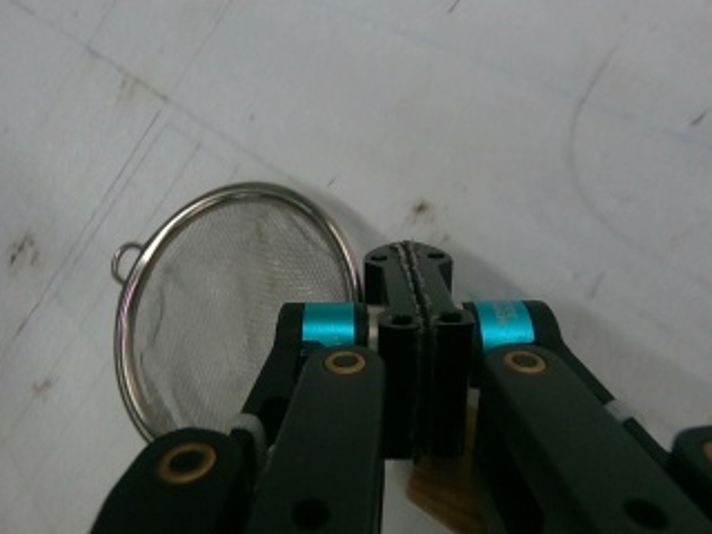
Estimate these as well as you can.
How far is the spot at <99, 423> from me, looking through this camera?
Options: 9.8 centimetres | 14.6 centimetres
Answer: 14.6 centimetres
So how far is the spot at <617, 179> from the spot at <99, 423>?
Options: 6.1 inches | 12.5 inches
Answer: 6.1 inches
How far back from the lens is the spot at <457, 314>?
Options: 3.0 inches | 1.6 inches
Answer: 3.0 inches
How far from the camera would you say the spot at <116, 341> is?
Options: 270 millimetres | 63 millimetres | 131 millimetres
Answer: 131 millimetres
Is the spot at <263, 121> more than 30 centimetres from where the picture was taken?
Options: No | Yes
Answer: No
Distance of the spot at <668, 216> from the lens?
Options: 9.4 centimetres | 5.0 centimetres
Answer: 9.4 centimetres
